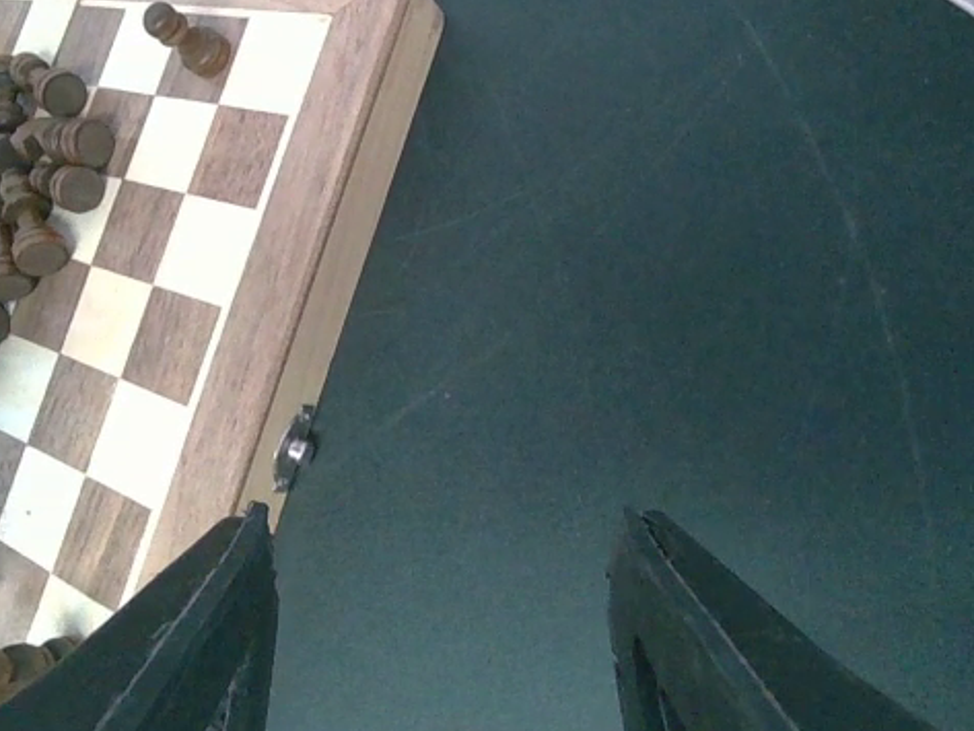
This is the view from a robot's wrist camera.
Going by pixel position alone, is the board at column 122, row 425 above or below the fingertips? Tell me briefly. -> In the photo, the board at column 122, row 425 is above the fingertips.
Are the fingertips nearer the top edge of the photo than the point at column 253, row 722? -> Yes.
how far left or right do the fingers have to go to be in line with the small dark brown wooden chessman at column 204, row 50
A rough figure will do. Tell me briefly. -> Looks like 0.07 metres to the left.
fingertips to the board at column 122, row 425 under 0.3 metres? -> yes
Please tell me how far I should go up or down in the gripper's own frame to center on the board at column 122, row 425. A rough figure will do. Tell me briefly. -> Move the gripper 0.07 metres down.
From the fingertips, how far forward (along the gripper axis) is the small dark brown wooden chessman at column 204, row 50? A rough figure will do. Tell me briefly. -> Around 0.19 metres to go.
